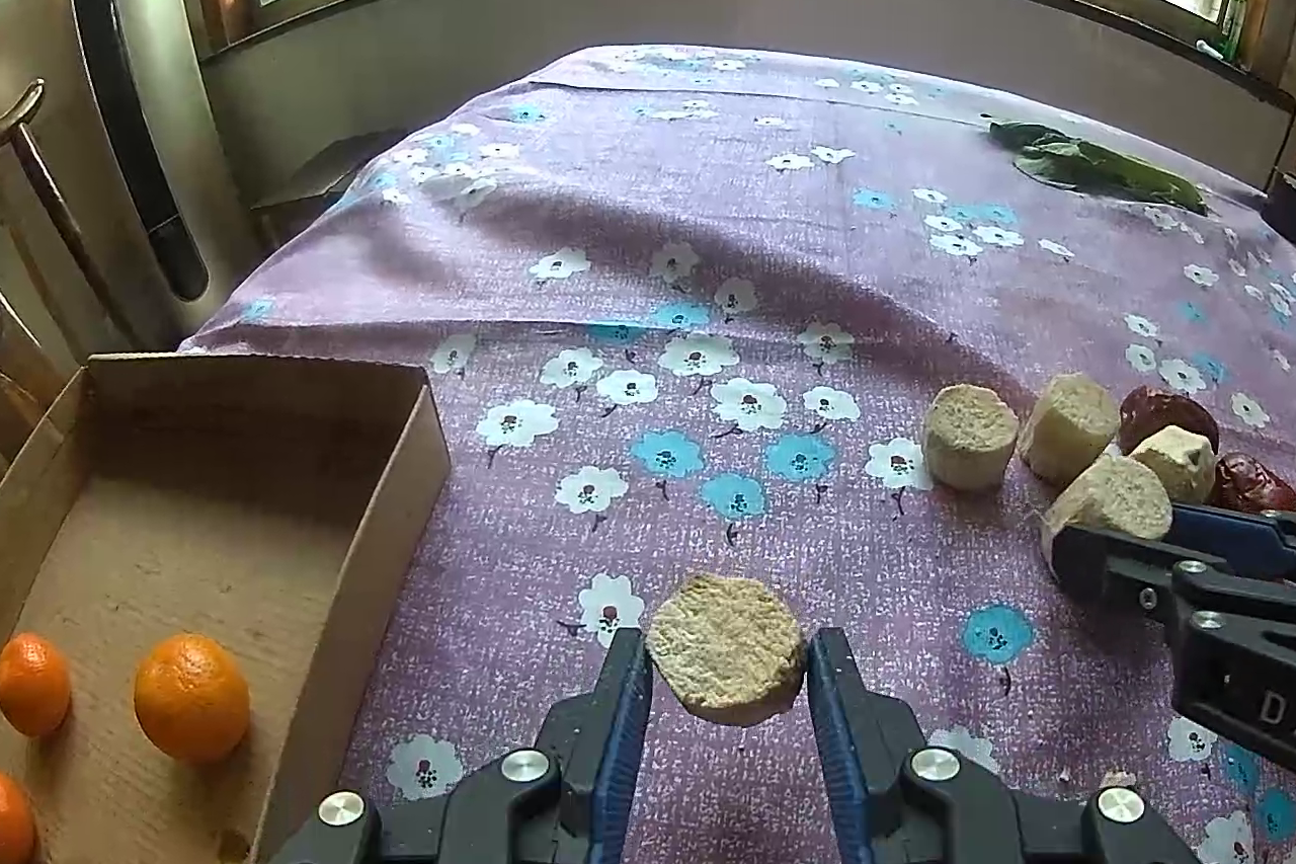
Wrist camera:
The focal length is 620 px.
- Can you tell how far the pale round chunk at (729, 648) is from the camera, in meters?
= 0.115
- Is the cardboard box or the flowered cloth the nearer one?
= cardboard box
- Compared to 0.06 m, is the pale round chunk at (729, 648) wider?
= no
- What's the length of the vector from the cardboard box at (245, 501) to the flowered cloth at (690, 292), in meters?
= 0.191
